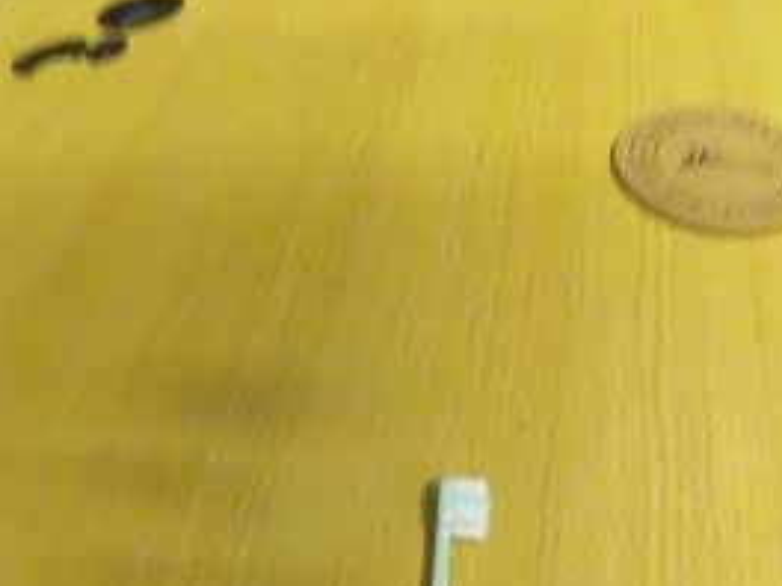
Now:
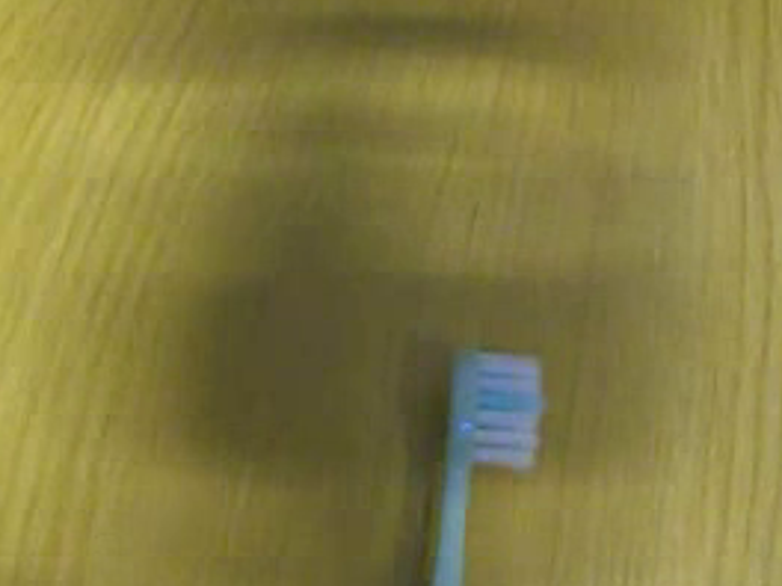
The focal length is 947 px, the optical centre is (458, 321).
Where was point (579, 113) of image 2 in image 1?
[531, 378]
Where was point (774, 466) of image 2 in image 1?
[674, 580]
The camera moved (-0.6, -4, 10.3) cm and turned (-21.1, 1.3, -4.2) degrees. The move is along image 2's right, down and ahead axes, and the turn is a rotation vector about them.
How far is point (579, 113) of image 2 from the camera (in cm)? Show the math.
Match in image 1: (531, 378)
Lens distortion: too large to triangulate
Depth ~ 19.4 cm
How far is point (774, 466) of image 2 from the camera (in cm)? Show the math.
Match in image 1: (674, 580)
Lens distortion: too large to triangulate
Depth ~ 16.5 cm
